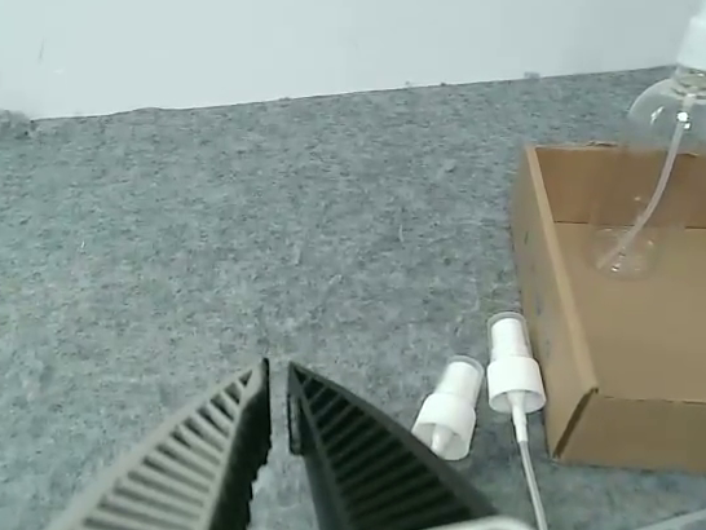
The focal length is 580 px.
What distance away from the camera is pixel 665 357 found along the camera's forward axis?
0.278 m

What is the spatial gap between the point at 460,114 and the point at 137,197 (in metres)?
0.244

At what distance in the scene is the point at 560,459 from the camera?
23.6 centimetres

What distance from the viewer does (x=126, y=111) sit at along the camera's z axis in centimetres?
46.2

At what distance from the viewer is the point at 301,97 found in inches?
18.68

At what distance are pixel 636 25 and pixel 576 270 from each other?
10.50 inches

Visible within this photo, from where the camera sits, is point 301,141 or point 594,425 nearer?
point 594,425

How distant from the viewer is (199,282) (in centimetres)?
32.1

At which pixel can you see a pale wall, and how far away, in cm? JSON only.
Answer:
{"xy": [310, 31], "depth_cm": 44.2}

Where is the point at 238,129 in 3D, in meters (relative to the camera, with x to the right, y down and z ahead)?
(-0.086, -0.102, 0.439)

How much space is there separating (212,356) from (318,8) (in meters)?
0.279

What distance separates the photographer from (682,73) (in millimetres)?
252

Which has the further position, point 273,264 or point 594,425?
point 273,264

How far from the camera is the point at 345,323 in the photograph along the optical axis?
0.297m

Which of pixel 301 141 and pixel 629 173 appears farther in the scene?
pixel 301 141

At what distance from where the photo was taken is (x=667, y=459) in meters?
0.228

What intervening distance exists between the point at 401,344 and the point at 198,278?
0.121m

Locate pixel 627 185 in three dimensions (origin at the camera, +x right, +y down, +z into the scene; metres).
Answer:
(0.138, -0.040, 0.301)
